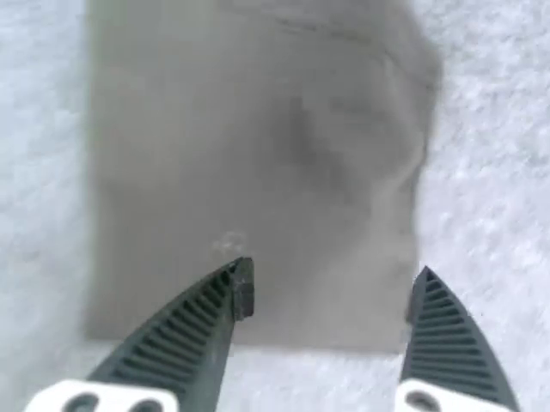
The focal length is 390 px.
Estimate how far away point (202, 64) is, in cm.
17.6
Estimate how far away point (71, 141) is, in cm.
17.0
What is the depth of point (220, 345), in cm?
10.1
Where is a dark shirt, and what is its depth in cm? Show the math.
Position in the image: (259, 154)
Edges: (88, 175), (419, 176)
Span in the image = √((419 - 88)² + (176 - 175)²) = 331 px
True span ≈ 16.3 cm
Distance from the camera = focal length · true span / span in the image = 390 · 16.3 / 331 = 19.2 cm
